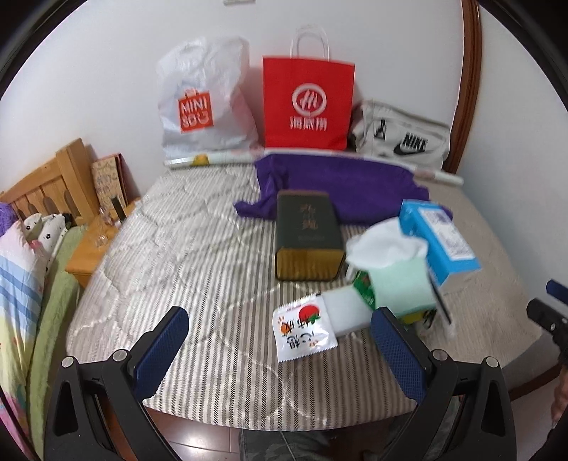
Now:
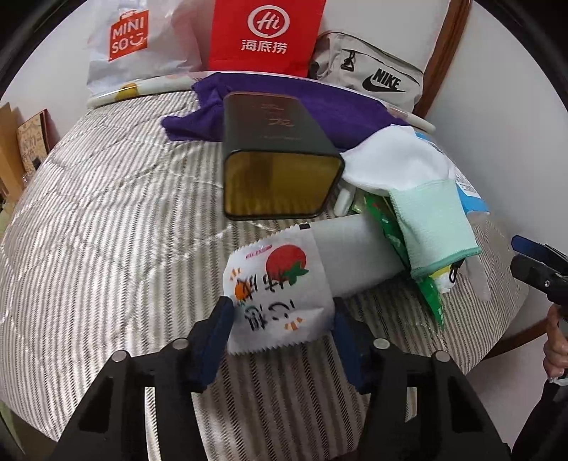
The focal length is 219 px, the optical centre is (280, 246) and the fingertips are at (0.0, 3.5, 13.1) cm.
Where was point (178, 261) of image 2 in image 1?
[247, 302]
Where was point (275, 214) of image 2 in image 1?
[307, 279]
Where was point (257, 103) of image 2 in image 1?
[297, 205]
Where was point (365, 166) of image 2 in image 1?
[360, 253]
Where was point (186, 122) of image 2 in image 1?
[252, 208]
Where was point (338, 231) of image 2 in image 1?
[338, 294]
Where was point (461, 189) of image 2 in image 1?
[448, 255]
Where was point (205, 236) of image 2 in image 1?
[264, 290]
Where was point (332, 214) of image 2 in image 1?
[344, 279]
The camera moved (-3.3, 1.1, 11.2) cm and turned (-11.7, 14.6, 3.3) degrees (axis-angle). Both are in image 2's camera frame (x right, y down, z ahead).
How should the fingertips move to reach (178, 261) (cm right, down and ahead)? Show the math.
In image 1: (247, 302)
Lens distortion: too large to triangulate
Estimated depth ≈ 13.7 cm
Right of the camera ≈ -7.0 cm
Down from the camera ≈ 1.0 cm
From the fingertips = (right, down, depth) - fingertips = (-7.0, 1.0, 13.7) - (0.0, 3.5, 13.1) = (-7.0, -2.5, 0.6) cm
Between the fingers? no
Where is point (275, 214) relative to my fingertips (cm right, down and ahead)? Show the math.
In image 1: (307, 279)
Lens distortion: too large to triangulate
Estimated depth ≈ 16.9 cm
Right of the camera = (x - centre x) * depth / focal length = (275 - 280) * 16.9 / 219 = -0.4 cm
Down from the camera = (y - centre y) * depth / focal length = (214 - 246) * 16.9 / 219 = -2.5 cm
From the fingertips = (right, down, depth) - fingertips = (-0.4, -2.5, 16.9) - (0.0, 3.5, 13.1) = (-0.4, -6.0, 3.8) cm
Between the fingers? no
